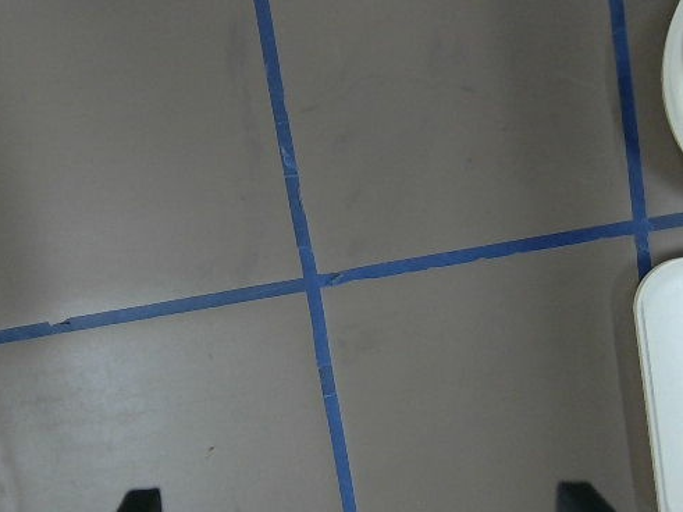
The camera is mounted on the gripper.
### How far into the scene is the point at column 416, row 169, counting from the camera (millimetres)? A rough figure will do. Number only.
458

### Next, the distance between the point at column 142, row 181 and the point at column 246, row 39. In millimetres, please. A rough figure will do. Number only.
121

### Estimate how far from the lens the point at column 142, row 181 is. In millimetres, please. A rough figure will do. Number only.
447

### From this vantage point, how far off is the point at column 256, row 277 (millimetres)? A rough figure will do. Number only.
460

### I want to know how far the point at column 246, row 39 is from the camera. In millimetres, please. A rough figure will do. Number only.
440

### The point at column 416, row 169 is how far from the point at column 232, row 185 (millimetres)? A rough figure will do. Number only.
129

